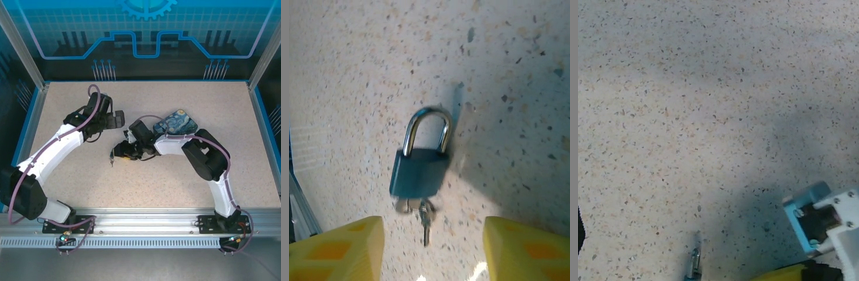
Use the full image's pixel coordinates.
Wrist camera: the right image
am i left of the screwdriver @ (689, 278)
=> no
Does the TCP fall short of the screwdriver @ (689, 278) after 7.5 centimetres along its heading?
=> yes
